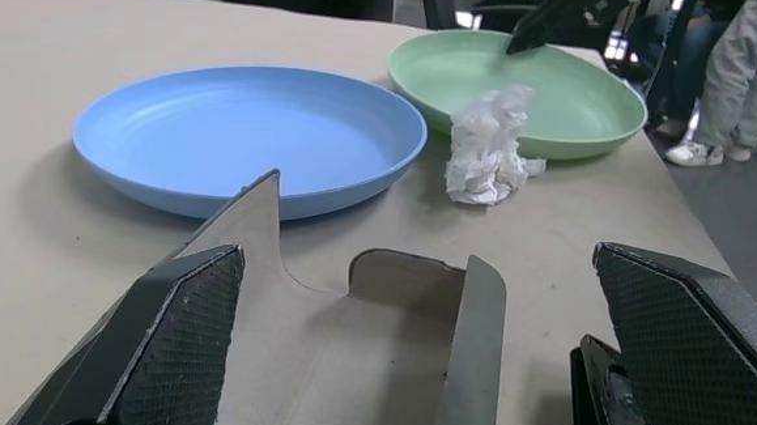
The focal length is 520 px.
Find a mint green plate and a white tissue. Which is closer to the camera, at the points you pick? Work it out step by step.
Mint green plate: at (586, 113), depth ≈ 40.4 cm
White tissue: at (487, 171), depth ≈ 26.7 cm
Comparison: 26.7 < 40.4
Closer: white tissue
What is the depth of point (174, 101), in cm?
34.3
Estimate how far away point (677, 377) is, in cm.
7.4
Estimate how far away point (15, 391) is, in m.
0.168
